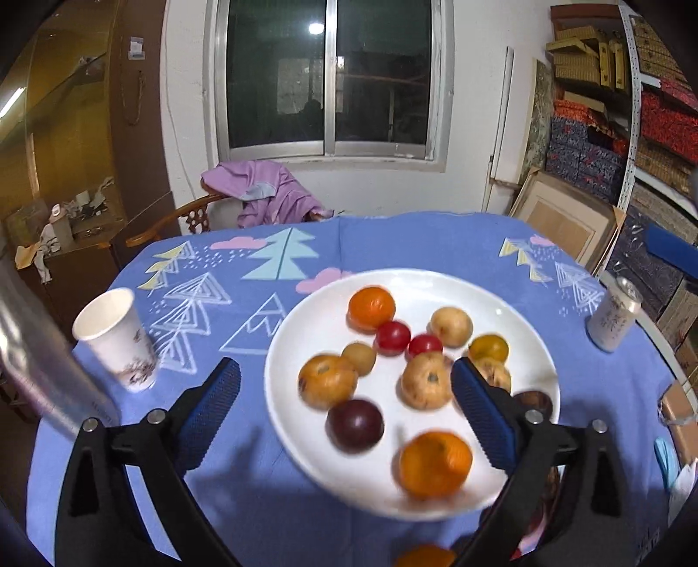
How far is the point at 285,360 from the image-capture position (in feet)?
0.699

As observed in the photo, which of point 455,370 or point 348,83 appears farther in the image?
point 348,83

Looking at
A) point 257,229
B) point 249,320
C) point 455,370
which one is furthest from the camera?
point 257,229

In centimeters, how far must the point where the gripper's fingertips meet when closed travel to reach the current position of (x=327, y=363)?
6.5

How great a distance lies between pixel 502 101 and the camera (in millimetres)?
973

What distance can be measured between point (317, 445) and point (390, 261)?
0.901 feet

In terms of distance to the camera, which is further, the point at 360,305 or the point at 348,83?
the point at 348,83

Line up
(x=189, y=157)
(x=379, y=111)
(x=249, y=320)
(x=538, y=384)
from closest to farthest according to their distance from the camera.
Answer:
(x=538, y=384), (x=249, y=320), (x=189, y=157), (x=379, y=111)

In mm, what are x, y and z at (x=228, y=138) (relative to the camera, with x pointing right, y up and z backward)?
(-589, 755, -1112)

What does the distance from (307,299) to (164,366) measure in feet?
0.557

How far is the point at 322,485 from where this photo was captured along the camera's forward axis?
0.126m

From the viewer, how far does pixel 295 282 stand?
0.339 meters

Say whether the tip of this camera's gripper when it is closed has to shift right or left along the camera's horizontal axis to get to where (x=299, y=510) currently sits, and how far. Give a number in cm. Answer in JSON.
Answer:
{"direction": "left", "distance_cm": 3.1}

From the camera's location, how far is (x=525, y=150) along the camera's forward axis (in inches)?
44.19

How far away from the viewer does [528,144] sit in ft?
3.601

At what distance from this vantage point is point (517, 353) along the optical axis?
22.6 cm

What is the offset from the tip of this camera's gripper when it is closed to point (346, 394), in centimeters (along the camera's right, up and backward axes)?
(0.1, -4.1, -5.0)

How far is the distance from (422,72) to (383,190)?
0.705 m

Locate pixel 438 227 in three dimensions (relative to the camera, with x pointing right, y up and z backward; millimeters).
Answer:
(180, 116, -486)

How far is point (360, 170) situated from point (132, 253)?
3.454 ft

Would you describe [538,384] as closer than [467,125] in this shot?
Yes

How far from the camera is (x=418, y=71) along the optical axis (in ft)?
3.306

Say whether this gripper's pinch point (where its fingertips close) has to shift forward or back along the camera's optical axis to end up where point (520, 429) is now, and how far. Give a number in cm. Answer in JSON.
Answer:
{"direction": "back", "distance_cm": 7.1}

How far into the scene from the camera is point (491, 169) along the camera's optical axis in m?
1.226

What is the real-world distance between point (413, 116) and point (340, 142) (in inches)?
16.53

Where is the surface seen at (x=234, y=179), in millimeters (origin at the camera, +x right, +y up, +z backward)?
(-413, 402, -882)

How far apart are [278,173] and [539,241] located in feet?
2.770
